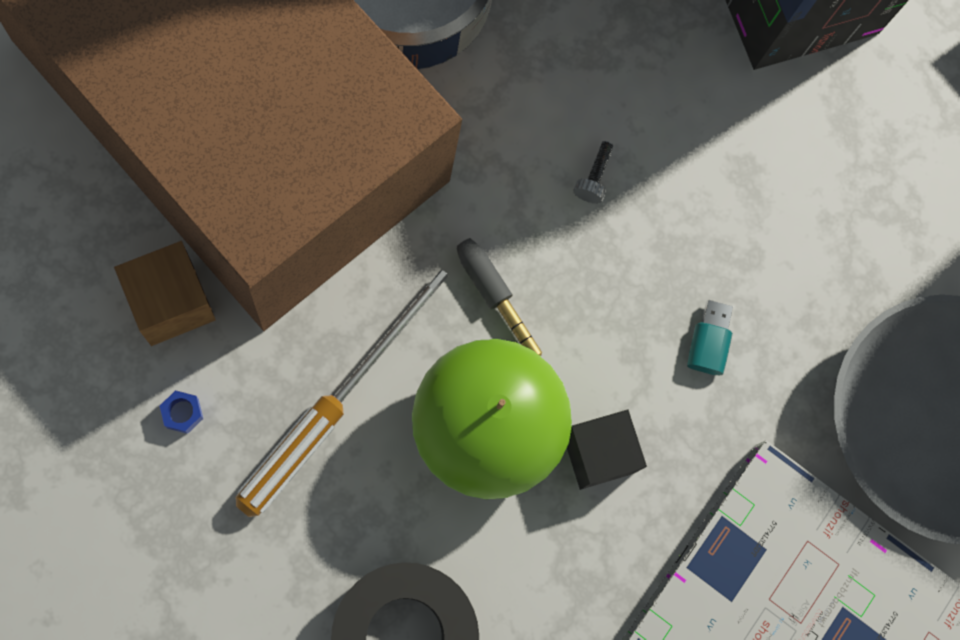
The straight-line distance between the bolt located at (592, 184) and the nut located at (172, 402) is 211 millimeters.
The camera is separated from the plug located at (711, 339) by 564 millimeters.
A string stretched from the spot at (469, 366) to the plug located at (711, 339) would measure 125 millimeters.
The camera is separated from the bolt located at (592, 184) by 572 millimeters.
